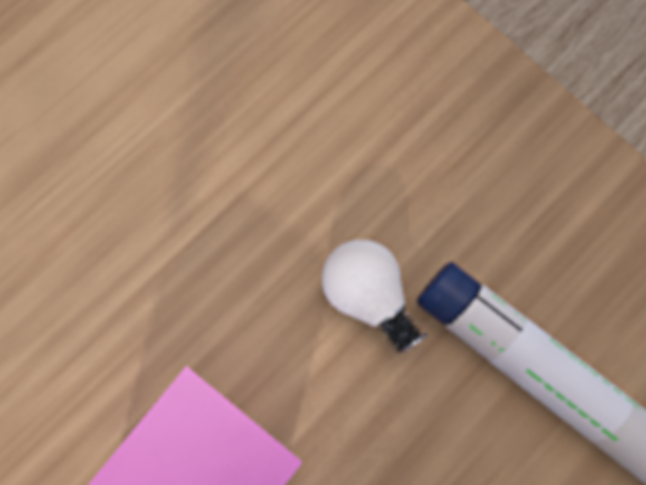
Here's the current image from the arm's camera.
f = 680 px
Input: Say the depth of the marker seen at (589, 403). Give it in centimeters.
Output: 21.7 centimeters
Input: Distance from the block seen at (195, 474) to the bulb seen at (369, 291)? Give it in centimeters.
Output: 7.6 centimeters
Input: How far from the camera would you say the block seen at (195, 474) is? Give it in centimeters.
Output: 17.2 centimeters
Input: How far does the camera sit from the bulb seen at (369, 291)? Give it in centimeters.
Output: 21.1 centimeters
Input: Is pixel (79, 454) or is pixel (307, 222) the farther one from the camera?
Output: pixel (307, 222)
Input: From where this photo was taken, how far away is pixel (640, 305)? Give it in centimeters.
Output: 24.7 centimeters
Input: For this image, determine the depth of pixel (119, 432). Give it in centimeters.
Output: 21.0 centimeters
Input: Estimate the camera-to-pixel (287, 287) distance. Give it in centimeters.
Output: 23.1 centimeters
